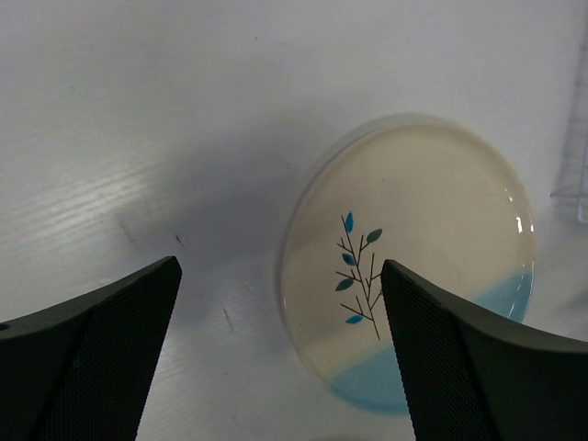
How big is the sideways gap from the hand to the plate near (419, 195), and which way? Right by 9.3 cm
How far forward must the end effector still travel before its fingertips come level with the plate? 9.3 cm
